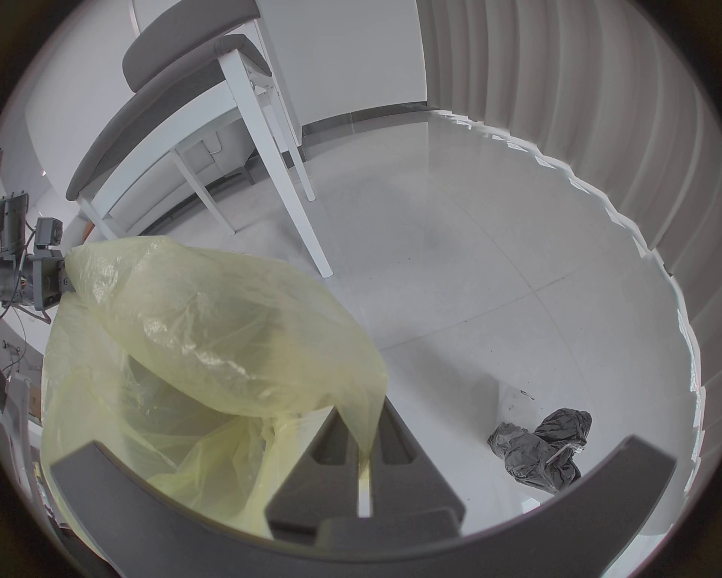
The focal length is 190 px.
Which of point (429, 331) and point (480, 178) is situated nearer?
point (429, 331)

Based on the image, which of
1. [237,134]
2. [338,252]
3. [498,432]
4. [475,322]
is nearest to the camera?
[498,432]

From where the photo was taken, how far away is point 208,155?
27.03 inches

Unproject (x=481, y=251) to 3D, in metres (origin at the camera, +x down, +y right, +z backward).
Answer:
(-0.086, 0.280, -0.402)

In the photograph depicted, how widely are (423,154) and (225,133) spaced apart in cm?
92.5

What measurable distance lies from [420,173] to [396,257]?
438mm

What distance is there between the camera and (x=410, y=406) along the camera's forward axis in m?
0.268

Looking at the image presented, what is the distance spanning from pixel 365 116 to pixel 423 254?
5.415 ft

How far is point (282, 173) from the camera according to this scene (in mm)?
243

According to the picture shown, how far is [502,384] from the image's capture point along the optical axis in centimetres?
25.2

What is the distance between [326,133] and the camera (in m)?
1.292

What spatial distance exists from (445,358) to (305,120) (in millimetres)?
1862

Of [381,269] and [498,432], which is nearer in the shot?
[498,432]

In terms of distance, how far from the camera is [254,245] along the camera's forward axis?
0.582m

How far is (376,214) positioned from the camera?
0.541 meters

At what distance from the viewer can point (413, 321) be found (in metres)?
0.346

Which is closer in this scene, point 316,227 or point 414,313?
point 414,313

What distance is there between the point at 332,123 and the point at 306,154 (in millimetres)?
657

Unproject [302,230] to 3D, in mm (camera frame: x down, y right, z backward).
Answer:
(-103, -102, -331)

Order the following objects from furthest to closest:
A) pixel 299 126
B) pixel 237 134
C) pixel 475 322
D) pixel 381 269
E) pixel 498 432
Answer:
pixel 299 126 → pixel 237 134 → pixel 381 269 → pixel 475 322 → pixel 498 432

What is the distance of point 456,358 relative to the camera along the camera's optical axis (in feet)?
0.964

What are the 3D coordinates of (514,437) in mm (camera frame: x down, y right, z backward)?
(173, 180, -155)

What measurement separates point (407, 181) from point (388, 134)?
2.252 ft
